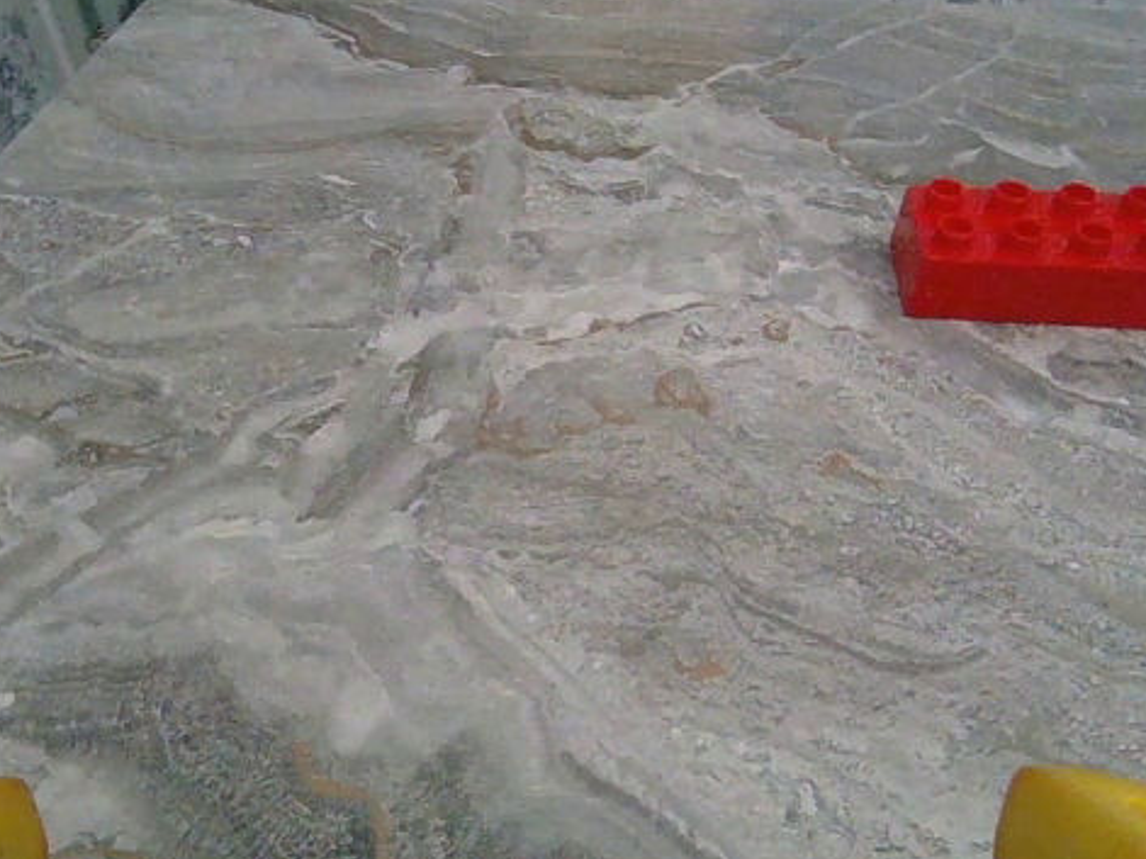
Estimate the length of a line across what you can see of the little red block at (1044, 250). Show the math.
Real size ≈ 3.5 cm
Edge pixels: (1042, 324), (1047, 190)
Apparent size = √((1047 − 1042)² + (324 − 190)²) = 134 px
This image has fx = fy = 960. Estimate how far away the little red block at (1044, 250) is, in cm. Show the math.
Depth = focal length × real size ÷ apparent size = 960 × 3.5 ÷ 134 = 25.1 cm
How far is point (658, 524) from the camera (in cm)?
20.9
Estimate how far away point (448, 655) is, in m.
0.19
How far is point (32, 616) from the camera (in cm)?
20.3
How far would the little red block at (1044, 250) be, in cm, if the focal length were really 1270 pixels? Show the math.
Depth = focal length × real size ÷ apparent size = 1270 × 3.5 ÷ 134 = 33.2 cm
